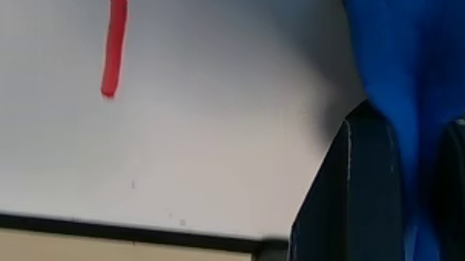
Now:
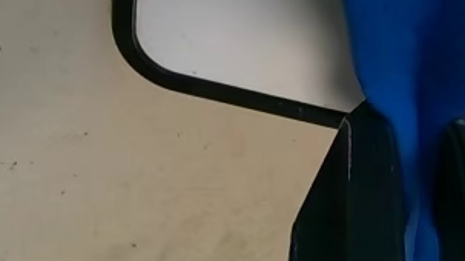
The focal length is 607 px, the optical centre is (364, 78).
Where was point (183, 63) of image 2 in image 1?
out of view
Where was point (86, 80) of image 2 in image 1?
out of view
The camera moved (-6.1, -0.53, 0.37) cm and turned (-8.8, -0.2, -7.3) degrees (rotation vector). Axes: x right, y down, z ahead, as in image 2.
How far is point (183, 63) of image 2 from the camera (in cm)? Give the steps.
Match in image 1: out of view, so can't triangulate
Estimated depth ≈ 13.6 cm
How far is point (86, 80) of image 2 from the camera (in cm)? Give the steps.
Match in image 1: out of view, so can't triangulate
Estimated depth ≈ 13.3 cm
